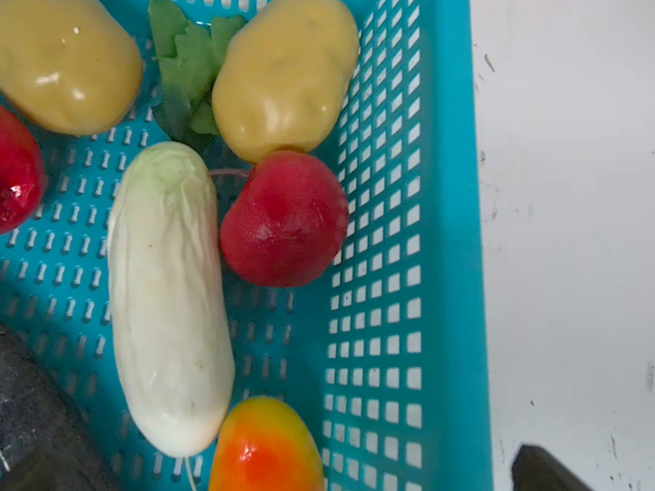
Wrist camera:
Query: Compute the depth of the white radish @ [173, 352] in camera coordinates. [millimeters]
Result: 179
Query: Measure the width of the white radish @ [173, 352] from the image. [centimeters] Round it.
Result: 5
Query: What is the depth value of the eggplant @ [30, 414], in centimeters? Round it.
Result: 18
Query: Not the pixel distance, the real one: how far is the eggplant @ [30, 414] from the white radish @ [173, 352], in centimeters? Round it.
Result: 6
